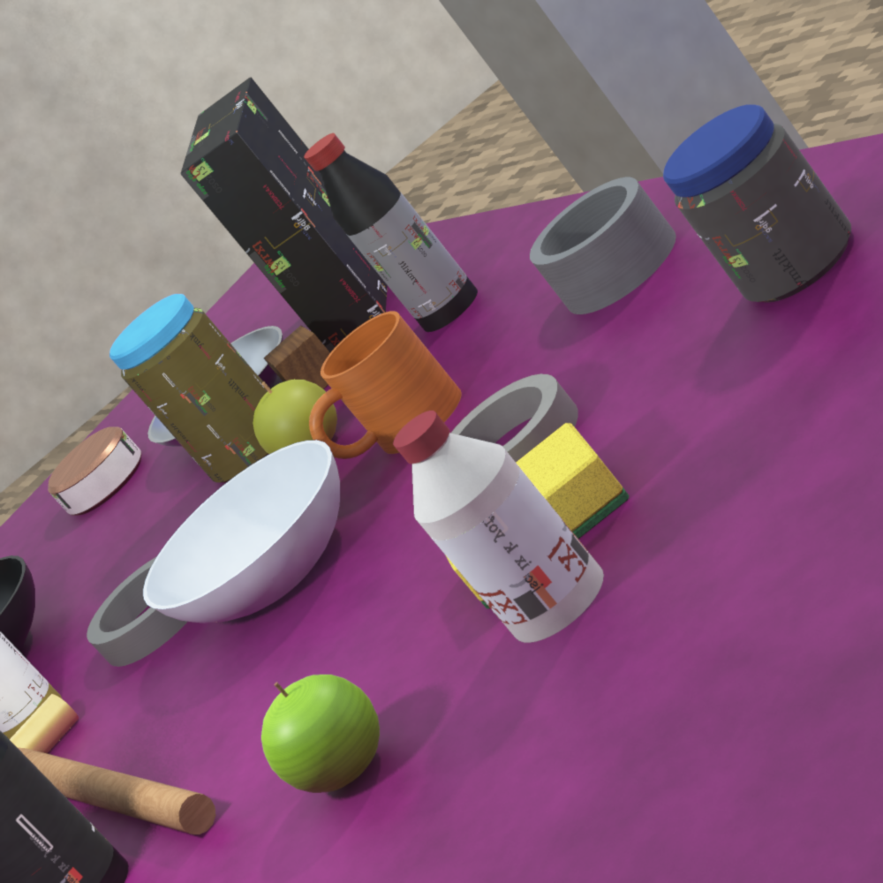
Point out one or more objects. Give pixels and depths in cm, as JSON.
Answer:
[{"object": "mug", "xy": [382, 384], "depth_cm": 168.8}, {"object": "bowl", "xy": [245, 535], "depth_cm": 173.4}]

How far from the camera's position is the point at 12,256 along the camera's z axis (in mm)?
4622

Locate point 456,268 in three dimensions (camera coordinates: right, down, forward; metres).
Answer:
(0.012, -0.136, 1.866)

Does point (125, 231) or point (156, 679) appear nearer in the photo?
point (156, 679)

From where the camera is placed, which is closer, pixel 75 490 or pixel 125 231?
pixel 75 490

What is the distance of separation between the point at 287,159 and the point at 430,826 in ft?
2.813

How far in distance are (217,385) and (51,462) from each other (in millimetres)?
2882

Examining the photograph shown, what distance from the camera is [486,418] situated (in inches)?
63.53

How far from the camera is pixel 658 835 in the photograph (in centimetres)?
112.4

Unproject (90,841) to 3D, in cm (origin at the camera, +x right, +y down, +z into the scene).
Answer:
(-21.5, 24.5, 144.6)

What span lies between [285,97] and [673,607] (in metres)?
3.495

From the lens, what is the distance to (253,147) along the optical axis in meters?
1.924

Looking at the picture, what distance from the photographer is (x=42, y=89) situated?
14.933ft

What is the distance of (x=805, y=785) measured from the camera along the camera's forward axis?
107.9 cm

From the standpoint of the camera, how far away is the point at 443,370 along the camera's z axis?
1.726 m

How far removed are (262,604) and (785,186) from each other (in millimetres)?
460

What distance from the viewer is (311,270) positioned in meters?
1.960

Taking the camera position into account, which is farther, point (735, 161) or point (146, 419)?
point (146, 419)
